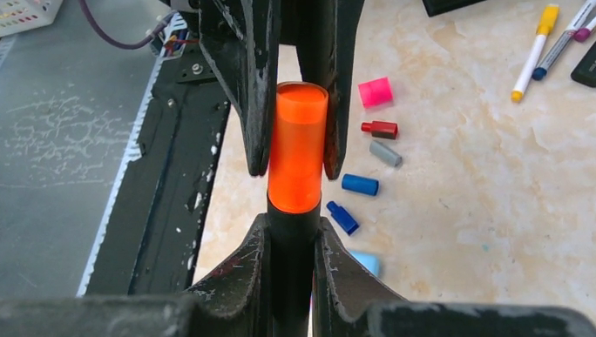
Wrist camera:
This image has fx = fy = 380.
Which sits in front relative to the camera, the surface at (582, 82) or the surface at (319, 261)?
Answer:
the surface at (319, 261)
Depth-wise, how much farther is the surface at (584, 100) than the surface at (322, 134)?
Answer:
about 21 centimeters
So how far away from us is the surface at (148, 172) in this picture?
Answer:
about 43 centimeters
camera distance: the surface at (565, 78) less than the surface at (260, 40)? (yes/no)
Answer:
no
